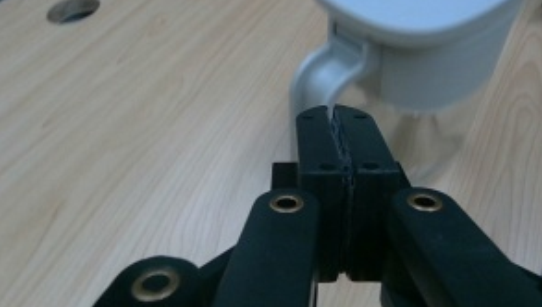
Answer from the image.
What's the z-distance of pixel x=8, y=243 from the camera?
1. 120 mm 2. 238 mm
2
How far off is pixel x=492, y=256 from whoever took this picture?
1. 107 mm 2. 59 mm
2
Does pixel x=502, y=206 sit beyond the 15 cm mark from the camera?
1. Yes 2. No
1
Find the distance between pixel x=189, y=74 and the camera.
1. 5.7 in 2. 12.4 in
2
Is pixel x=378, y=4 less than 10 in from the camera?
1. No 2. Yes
2
